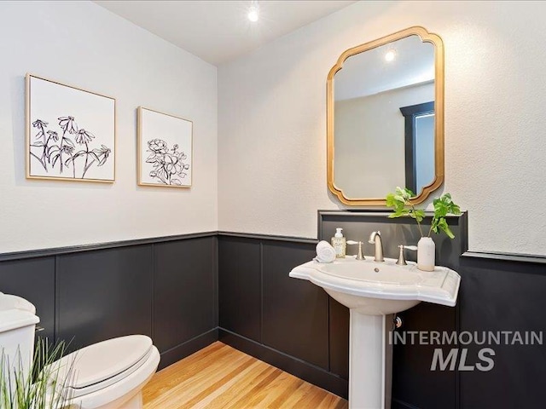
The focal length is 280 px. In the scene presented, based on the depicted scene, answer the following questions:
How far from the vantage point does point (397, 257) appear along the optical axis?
1.57 meters

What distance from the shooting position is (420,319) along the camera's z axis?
4.97 ft

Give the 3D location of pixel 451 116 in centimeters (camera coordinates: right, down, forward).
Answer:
(90, -45, 142)

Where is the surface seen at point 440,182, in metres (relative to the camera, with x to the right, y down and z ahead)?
(0.86, -0.11, 1.44)

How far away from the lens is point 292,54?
2.01 metres

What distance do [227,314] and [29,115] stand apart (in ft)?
6.30

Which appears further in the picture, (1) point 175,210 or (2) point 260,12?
(1) point 175,210

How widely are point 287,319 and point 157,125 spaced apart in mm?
1687

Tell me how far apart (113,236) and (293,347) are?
1.44 meters

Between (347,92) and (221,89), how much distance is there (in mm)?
1211

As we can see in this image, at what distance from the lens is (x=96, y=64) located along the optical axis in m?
1.73

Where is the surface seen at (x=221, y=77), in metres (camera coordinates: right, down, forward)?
(-0.45, -1.11, 2.47)

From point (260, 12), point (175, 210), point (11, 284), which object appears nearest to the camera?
point (11, 284)

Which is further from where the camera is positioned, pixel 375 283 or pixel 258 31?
pixel 258 31

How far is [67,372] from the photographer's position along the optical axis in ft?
4.19

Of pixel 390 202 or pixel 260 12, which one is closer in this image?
pixel 390 202

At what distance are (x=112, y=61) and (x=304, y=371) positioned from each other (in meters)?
2.41

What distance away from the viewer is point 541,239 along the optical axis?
1228 mm

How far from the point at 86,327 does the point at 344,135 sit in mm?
1942

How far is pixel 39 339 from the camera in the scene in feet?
4.64

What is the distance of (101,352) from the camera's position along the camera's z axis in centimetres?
148

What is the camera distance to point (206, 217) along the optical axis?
7.97 feet

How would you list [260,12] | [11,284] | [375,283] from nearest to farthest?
[375,283] < [11,284] < [260,12]
